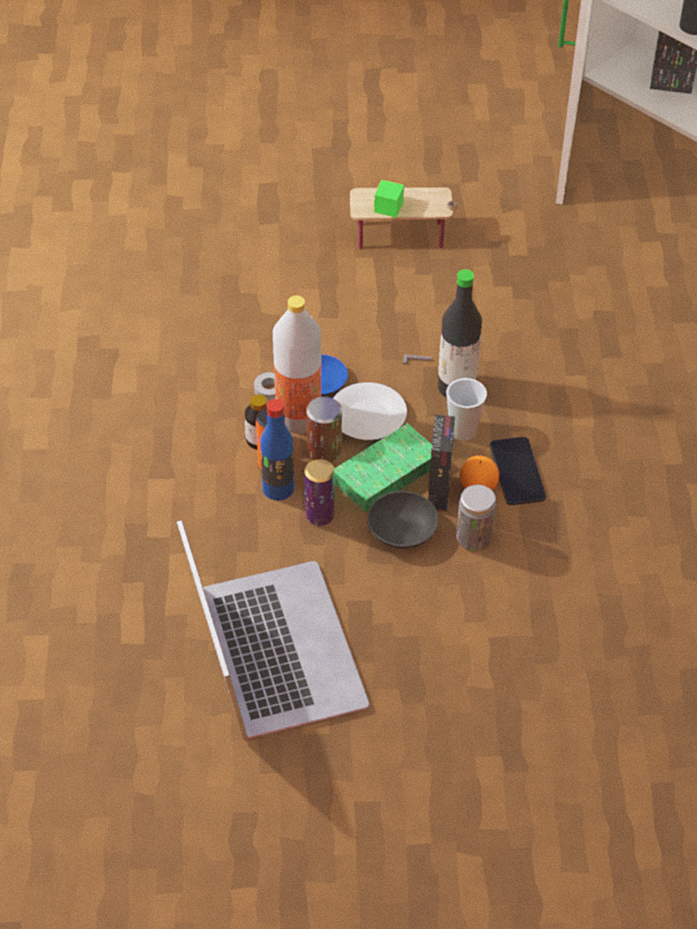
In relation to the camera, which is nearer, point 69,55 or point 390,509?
point 390,509

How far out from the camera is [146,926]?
2767 mm

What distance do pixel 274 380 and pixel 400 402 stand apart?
254mm

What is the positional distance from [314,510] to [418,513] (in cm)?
19.7

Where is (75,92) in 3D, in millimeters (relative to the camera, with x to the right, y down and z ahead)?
(-628, -856, 4107)

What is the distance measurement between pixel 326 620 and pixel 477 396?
561 mm

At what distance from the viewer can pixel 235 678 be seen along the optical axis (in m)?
3.052

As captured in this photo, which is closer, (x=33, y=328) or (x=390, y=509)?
(x=390, y=509)

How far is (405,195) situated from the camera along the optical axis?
147.33 inches

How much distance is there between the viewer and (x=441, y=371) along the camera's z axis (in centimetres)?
345.7

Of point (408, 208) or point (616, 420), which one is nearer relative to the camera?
point (616, 420)

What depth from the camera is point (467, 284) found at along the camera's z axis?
3.284 m

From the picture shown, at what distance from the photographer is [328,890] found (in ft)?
9.215

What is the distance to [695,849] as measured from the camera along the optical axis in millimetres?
2859

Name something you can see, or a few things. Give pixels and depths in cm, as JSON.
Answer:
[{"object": "box", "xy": [441, 461], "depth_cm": 320.3}, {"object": "bottle", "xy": [297, 363], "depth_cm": 328.3}]

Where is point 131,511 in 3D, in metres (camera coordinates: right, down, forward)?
(-0.403, 0.087, 3.304)

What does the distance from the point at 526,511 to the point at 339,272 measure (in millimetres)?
728

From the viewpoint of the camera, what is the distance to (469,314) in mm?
3334
